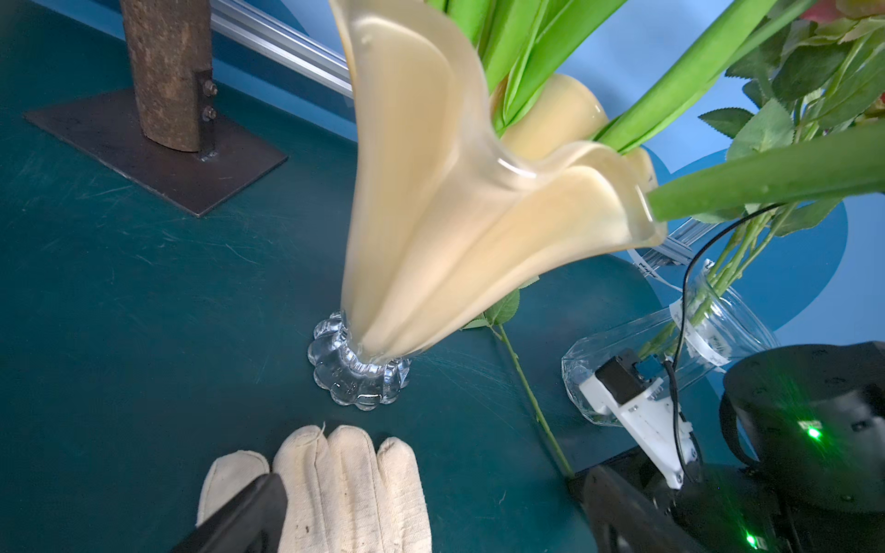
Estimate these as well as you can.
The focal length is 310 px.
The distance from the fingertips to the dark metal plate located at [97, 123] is 0.384 m.
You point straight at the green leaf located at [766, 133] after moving 0.242 m to the right and 0.085 m up.
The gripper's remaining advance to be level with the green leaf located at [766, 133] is 0.190 m.
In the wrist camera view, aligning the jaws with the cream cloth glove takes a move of 0.051 m to the left and 0.116 m down.
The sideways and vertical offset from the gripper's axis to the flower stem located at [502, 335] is 0.077 m to the right and 0.117 m down.
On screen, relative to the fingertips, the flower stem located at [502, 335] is higher.
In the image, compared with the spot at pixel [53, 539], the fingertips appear higher.
